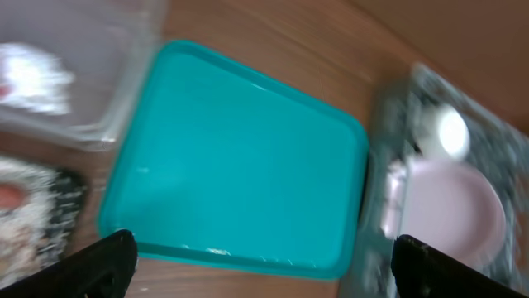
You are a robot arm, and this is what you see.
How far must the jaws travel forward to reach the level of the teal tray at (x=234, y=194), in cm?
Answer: 27.2 centimetres along the approach axis.
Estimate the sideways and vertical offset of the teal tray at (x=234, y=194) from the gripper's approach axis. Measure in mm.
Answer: You'd move 48 millimetres left and 173 millimetres down.
